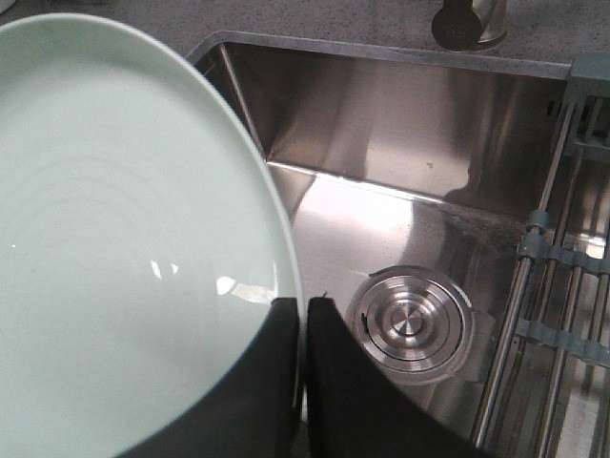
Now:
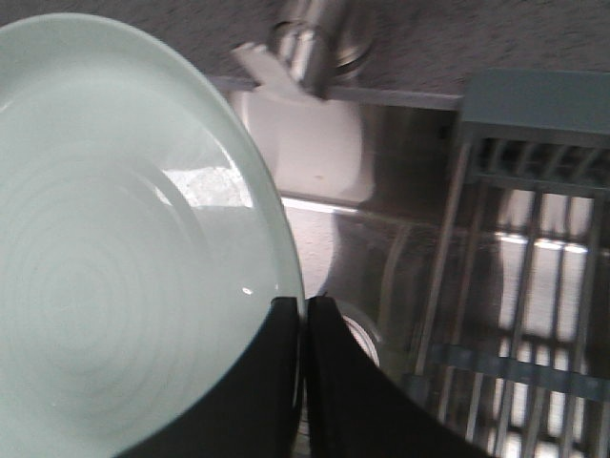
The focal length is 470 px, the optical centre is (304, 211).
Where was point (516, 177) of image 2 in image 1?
[608, 144]
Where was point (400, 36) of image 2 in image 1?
[526, 37]
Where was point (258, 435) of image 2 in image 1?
on the gripper
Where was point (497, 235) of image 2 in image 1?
[581, 236]
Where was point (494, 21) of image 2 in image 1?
[596, 32]
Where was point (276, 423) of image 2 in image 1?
on the gripper
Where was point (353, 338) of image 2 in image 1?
on the gripper
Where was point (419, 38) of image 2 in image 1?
[540, 38]
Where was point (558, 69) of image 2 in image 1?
out of view
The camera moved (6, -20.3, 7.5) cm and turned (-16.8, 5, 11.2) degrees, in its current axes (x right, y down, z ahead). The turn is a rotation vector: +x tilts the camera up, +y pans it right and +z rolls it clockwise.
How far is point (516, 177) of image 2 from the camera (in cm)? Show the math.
Same point in image 1: (608, 144)
Lens distortion: small
With the camera's turn undone = (608, 144) rotated by (16.8, -5, -11.2) degrees = (548, -59)
Disparity in y = -59 - 177 = -236 px
Pixels from centre = -59 - 211 = -270 px
Depth = (focal length · move down - pixels from centre · move ahead) / disparity = (470 · (-20.3) - (-270) · 7.5) / (-236) = (-9541 - (-2025)) / (-236) = -7516 / (-236) = 31.8 cm
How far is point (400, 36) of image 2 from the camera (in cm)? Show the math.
Same point in image 1: (526, 37)
Lens distortion: small
With the camera's turn undone = (526, 37) rotated by (16.8, -5, -11.2) degrees = (456, -179)
Disparity in y = -179 - 36 = -215 px
Pixels from centre = -179 - 211 = -390 px
Depth = (focal length · move down - pixels from centre · move ahead) / disparity = (470 · (-20.3) - (-390) · 7.5) / (-215) = (-9541 - (-2925)) / (-215) = -6616 / (-215) = 30.8 cm
